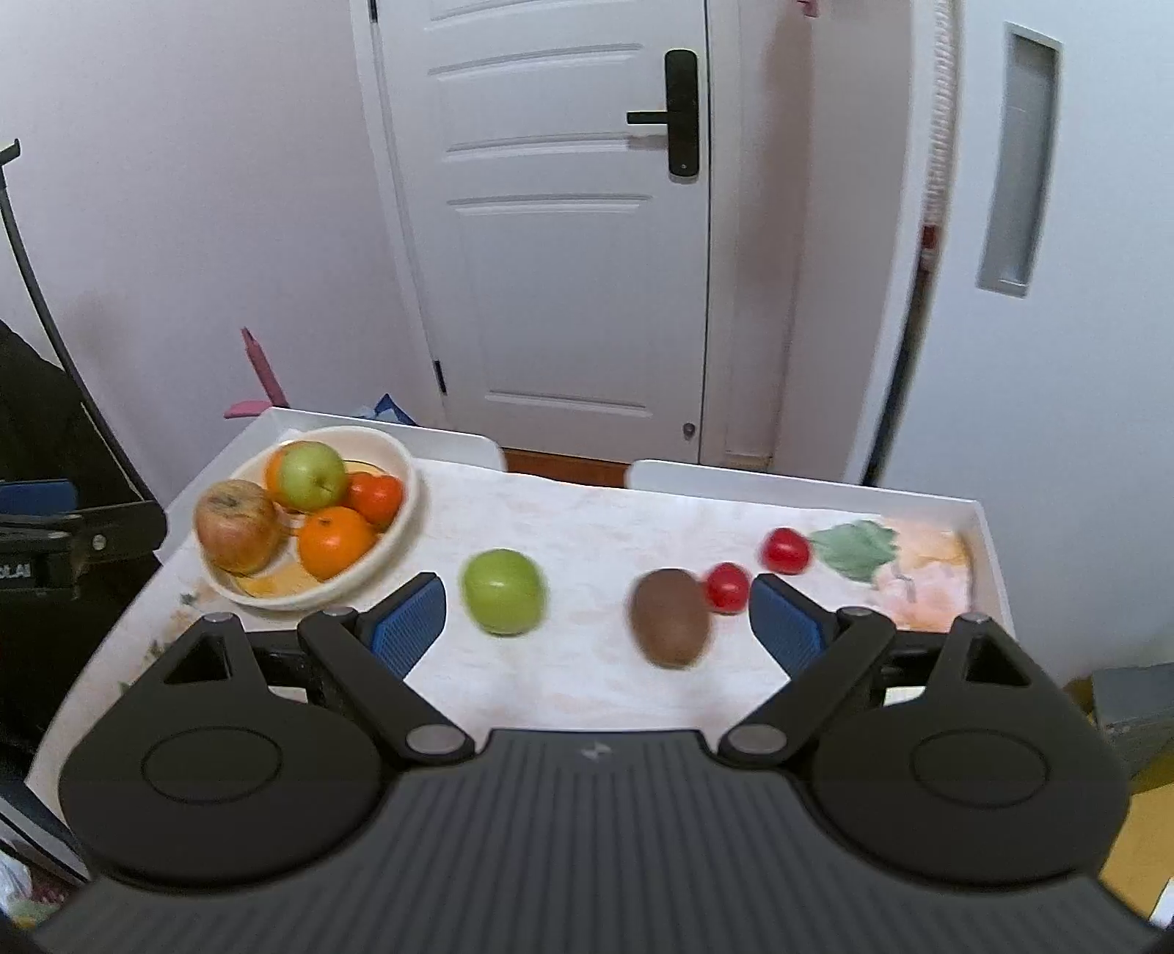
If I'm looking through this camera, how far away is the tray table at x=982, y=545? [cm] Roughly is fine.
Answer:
31
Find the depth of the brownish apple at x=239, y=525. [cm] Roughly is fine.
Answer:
34
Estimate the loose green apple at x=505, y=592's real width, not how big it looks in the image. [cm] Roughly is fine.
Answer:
5
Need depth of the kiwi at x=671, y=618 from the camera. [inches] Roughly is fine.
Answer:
12
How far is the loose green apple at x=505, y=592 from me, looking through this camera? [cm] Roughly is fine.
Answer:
31
